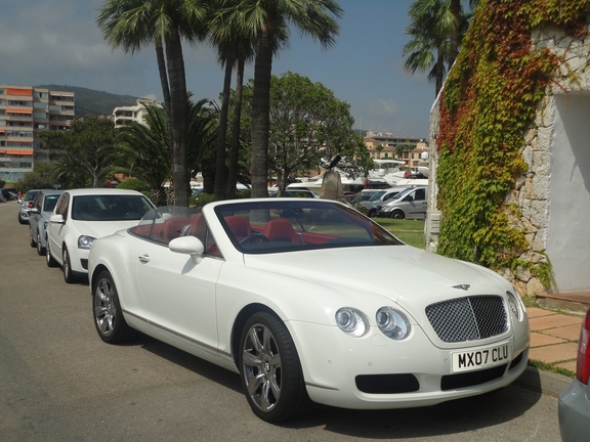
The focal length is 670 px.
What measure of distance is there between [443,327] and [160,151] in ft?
101

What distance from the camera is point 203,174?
37.8 metres

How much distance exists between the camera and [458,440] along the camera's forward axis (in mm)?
4261

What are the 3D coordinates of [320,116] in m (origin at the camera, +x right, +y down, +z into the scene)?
(1.33, -5.54, 35.21)

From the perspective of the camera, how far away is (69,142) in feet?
222

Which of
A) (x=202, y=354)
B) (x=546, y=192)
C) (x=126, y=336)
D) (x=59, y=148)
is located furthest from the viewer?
(x=59, y=148)

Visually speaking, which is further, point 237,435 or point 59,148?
point 59,148

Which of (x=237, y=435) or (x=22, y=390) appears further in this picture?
(x=22, y=390)

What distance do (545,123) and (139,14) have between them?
16.5m

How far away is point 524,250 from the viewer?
8309mm

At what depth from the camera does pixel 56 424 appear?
464 cm

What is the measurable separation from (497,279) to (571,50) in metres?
4.12

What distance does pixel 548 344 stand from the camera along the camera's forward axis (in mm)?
6116

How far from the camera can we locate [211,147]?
34.1 metres

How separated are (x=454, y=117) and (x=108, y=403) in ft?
22.3

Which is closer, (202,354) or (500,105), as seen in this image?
(202,354)

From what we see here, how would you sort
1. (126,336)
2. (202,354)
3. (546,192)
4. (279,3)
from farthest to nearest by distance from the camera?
(279,3) → (546,192) → (126,336) → (202,354)

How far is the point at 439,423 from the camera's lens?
459 centimetres

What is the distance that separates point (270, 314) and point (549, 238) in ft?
16.0

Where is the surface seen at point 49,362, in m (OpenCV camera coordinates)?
(-2.28, 1.32, 6.24)

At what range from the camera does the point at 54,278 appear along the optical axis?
1193cm

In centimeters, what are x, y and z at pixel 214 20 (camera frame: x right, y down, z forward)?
(-248, -619, 2066)

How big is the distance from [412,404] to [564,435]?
121cm
